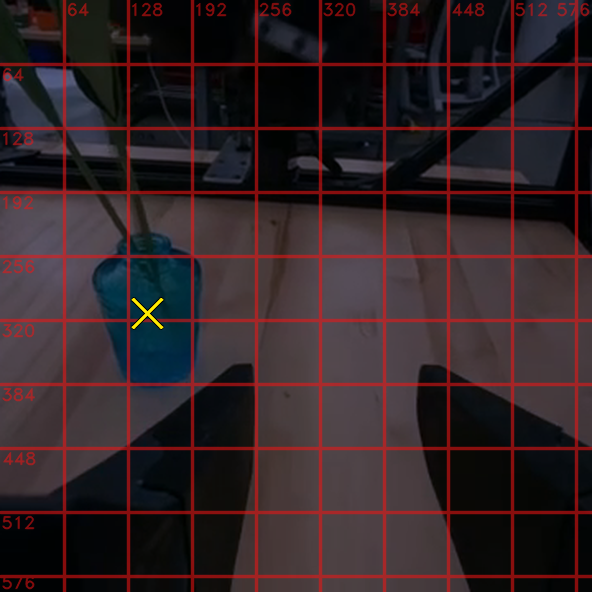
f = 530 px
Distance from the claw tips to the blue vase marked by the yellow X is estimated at 24.2 cm.
